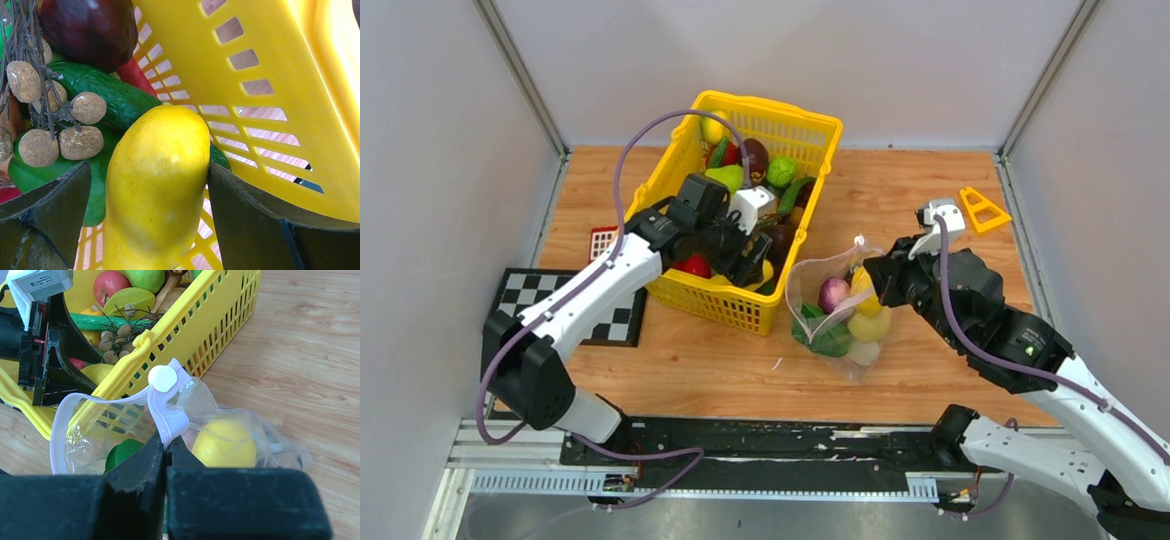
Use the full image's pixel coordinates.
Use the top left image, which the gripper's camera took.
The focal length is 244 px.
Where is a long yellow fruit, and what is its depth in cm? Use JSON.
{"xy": [156, 186], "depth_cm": 12.4}
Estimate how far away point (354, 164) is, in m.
0.095
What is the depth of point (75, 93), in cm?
17.5
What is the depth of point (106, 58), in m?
0.188
